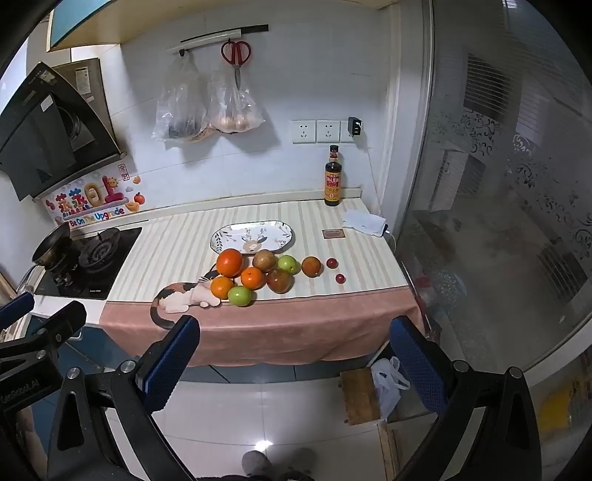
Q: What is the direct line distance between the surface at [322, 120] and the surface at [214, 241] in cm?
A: Straight line: 56.6 cm.
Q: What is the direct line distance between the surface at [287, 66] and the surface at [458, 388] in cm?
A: Straight line: 82.1 cm.
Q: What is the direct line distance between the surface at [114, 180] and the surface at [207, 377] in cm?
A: Straight line: 104.5 cm.
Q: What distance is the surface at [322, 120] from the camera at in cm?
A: Around 70.9 cm.
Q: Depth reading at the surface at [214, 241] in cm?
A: That's 73.7 cm.
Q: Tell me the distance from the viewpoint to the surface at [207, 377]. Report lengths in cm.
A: Roughly 97.1 cm from the viewpoint.
